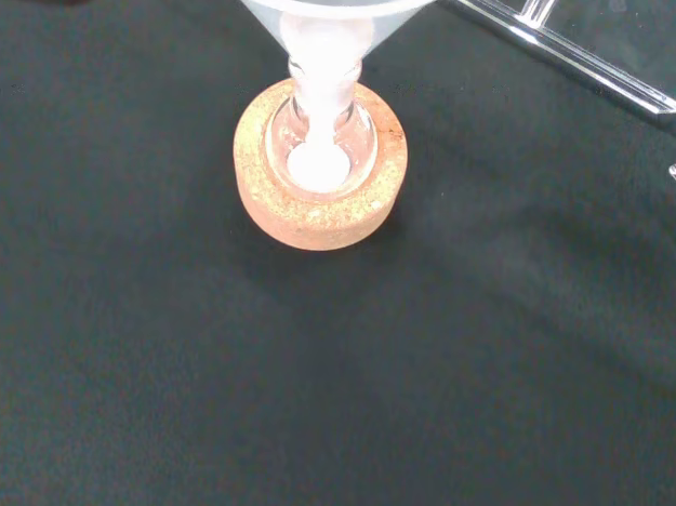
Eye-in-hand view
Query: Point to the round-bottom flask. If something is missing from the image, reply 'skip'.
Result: 319,145
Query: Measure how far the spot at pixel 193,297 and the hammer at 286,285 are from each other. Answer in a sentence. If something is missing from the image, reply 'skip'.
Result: skip
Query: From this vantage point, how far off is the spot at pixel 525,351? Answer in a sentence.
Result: From the viewpoint of this photo, the spot at pixel 525,351 is 0.305 metres away.
